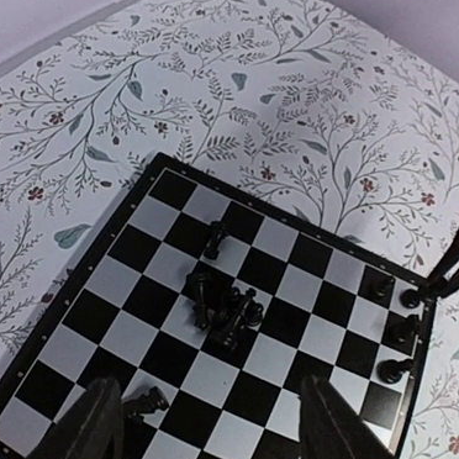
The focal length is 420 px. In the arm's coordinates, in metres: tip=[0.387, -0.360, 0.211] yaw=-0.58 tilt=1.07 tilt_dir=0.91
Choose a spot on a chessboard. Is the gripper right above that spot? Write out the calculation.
Chessboard: at (121, 320)
Where the gripper would land: (169, 429)
Offset right in the image ≈ -0.037 m
Offset up in the image ≈ 0.076 m
Image right, in the arm's axes = (cos(yaw), sin(yaw)) = (cos(-0.58), sin(-0.58)) = (0.836, -0.548)
Image up, in the arm's axes = (-sin(yaw), cos(yaw)) = (0.548, 0.836)
Move = offset right * image right + offset up * image up = -0.037 * (0.836, -0.548) + 0.076 * (0.548, 0.836) = (0.011, 0.084) m
New position = tip + move = (0.387, -0.360) + (0.011, 0.084) = (0.398, -0.276) m
Length of the move = sqrt(0.011^2 + 0.084^2) = 0.085 m
Lined up (within 0.02 m)? 0.085 >= 0.02, so no
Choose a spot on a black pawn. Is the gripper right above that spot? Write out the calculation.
Black pawn: at (404, 332)
Where the gripper would land: (169, 429)
Offset right in the image ≈ 0.179 m
Offset up in the image ≈ 0.065 m
Image right, in the arm's axes = (cos(yaw), sin(yaw)) = (cos(-0.58), sin(-0.58)) = (0.836, -0.548)
Image up, in the arm's axes = (-sin(yaw), cos(yaw)) = (0.548, 0.836)
Move = offset right * image right + offset up * image up = 0.179 * (0.836, -0.548) + 0.065 * (0.548, 0.836) = (0.185, -0.044) m
New position = tip + move = (0.387, -0.360) + (0.185, -0.044) = (0.572, -0.404) m
Length of the move = sqrt(0.185^2 + (-0.044)^2) = 0.190 m
Lined up (within 0.02 m)? 0.190 >= 0.02, so no
